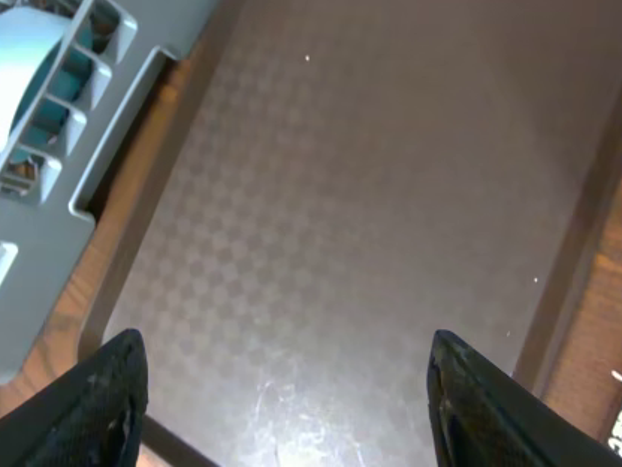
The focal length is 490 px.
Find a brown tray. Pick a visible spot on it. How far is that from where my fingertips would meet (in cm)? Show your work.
Where the fingertips would meet: at (280, 373), depth ≈ 9.5 cm
Brown tray: at (426, 77), depth ≈ 32.0 cm
Forward = object depth - fingertip depth = 32.0 - 9.5 = 22.5 cm
Right of the fingertips ≈ 9.7 cm
Down from the fingertips ≈ -11.3 cm
Straight-line distance = √(forward² + right² + down²) = √(22.5² + 9.7² + (-11.3)²) = 27.0 cm
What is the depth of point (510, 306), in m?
0.273
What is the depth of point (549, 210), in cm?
27.6
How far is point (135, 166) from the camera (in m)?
0.406
